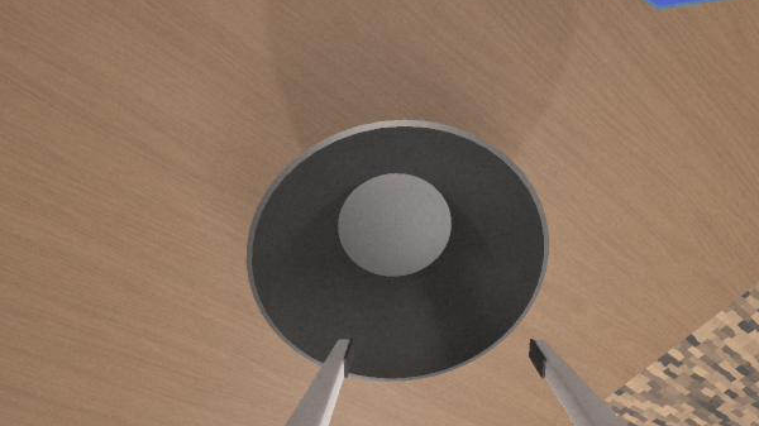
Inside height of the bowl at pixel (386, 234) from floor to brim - 54 mm
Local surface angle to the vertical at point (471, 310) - 33 degrees
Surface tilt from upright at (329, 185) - 35 degrees
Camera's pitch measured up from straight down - 23 degrees
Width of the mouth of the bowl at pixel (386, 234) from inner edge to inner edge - 141 mm
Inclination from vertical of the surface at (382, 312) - 35 degrees
